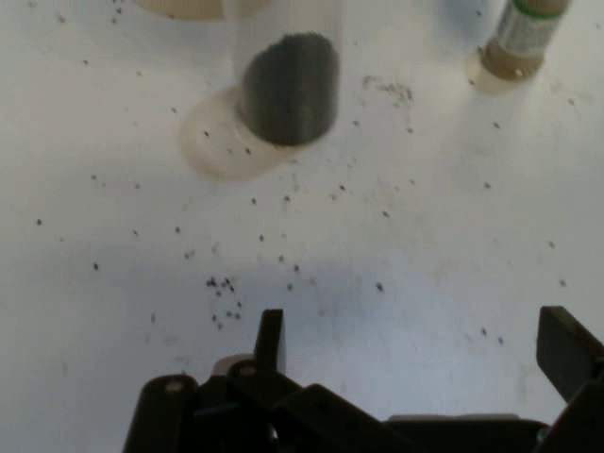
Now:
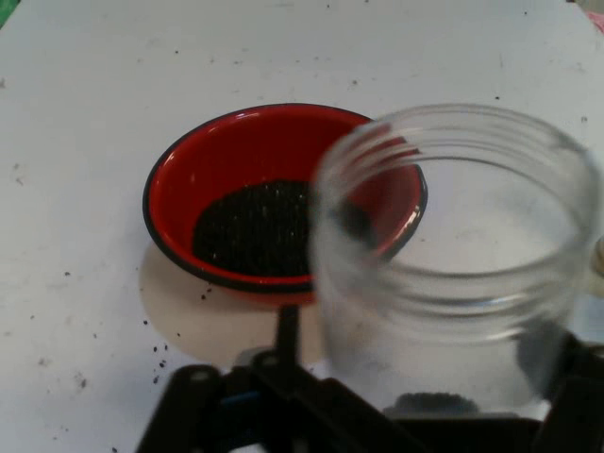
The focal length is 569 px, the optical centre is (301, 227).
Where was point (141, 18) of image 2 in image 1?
out of view
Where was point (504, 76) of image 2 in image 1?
out of view
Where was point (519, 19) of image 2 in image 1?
out of view
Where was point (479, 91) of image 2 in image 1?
out of view
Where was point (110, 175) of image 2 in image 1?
out of view
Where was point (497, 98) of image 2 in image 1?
out of view
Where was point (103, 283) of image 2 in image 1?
out of view
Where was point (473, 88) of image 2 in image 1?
out of view
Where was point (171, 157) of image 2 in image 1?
out of view
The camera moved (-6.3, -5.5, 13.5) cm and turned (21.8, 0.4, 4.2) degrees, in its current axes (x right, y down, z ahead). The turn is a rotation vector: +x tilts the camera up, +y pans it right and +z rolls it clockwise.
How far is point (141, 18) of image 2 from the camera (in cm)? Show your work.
In image 1: out of view, so can't triangulate
Depth: about 61.0 cm
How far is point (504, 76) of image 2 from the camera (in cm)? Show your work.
In image 1: out of view, so can't triangulate
Depth: about 49.4 cm
